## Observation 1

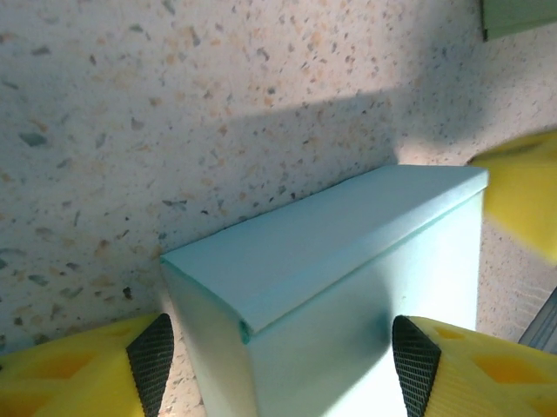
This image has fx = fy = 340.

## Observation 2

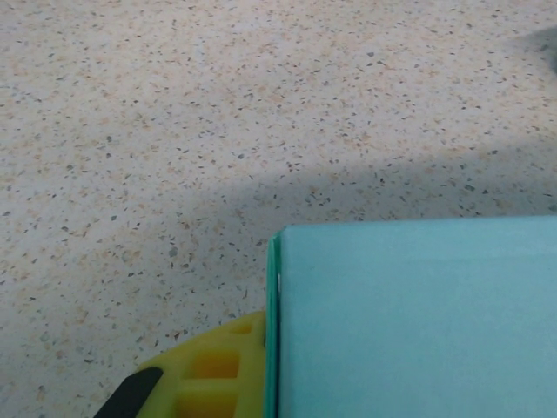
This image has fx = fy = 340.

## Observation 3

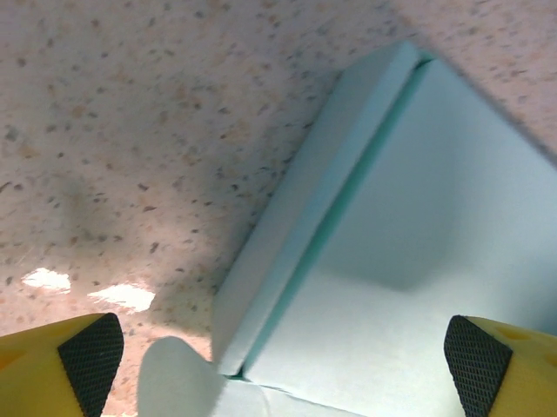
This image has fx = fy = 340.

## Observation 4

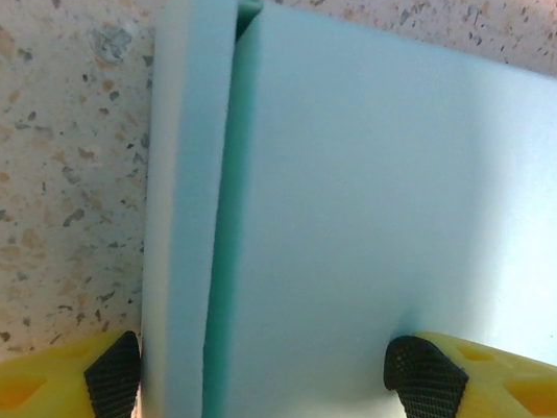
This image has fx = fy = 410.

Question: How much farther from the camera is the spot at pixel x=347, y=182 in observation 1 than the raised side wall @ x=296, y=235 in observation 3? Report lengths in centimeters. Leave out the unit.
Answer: 3.6

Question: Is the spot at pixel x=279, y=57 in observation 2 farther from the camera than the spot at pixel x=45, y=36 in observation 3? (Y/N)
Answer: Y.

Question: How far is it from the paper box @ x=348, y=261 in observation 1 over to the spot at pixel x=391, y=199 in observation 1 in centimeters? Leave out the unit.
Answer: 3.4

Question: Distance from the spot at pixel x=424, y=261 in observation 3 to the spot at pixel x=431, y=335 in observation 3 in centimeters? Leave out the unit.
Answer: 2.8

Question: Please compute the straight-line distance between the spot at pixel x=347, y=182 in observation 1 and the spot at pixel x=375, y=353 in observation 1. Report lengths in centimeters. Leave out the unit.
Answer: 6.3

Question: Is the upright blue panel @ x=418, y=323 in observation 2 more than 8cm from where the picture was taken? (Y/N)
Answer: N.

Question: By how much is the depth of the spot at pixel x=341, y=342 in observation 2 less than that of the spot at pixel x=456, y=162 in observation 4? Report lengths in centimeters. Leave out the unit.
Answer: 3.5

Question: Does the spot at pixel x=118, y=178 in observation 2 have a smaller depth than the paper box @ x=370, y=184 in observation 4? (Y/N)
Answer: N.

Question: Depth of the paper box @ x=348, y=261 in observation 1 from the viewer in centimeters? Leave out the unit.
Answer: 7.6

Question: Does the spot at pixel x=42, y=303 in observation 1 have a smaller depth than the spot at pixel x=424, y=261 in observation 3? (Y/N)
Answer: Y.

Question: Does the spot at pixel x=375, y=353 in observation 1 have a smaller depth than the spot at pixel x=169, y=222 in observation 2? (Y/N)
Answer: Y.

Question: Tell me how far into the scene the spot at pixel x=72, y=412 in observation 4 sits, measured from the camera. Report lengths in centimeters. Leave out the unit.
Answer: 6.5

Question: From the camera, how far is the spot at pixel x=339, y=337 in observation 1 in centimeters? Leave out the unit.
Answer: 7.9

